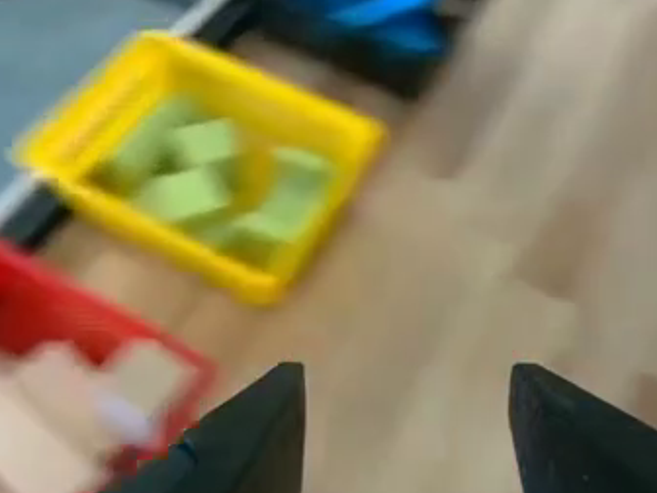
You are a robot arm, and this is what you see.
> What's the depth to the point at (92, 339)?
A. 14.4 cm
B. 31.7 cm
B
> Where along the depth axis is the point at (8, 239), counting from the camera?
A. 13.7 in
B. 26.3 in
A
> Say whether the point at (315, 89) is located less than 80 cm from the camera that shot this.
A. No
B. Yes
B
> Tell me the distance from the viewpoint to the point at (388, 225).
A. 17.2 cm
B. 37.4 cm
B
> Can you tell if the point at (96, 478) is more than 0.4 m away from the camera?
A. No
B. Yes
A
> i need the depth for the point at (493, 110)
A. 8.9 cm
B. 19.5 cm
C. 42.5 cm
C
